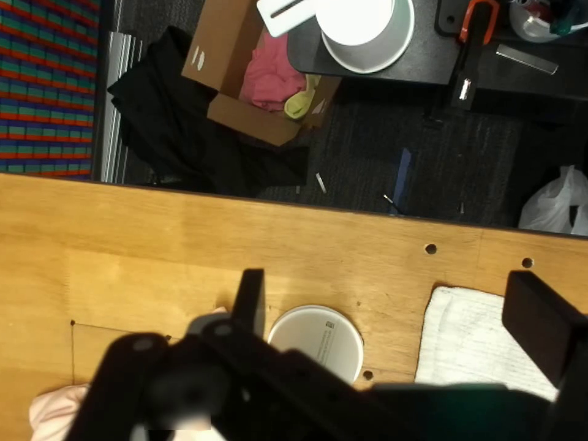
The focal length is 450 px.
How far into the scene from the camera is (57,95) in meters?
1.075

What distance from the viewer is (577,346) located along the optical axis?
101 mm

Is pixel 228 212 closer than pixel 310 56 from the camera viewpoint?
Yes

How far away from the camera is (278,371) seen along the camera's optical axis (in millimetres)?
91

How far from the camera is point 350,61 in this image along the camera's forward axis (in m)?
0.419

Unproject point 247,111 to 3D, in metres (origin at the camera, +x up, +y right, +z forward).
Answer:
(0.268, -0.115, 1.106)

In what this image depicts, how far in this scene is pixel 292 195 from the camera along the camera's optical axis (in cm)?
134.9

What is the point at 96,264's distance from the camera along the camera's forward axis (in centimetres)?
45.3

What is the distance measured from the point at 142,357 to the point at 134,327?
0.383m

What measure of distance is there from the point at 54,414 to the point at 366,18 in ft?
1.543

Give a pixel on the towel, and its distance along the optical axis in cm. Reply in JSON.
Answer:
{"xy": [465, 337], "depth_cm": 39.7}

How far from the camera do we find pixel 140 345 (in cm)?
10.5

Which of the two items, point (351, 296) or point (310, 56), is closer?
point (351, 296)

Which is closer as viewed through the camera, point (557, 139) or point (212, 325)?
point (212, 325)

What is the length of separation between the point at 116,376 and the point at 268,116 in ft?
3.447

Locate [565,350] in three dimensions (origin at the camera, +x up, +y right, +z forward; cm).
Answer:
(-3.6, 7.5, 12.3)

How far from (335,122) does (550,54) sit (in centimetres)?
89.5

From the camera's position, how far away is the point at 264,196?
1.360 m
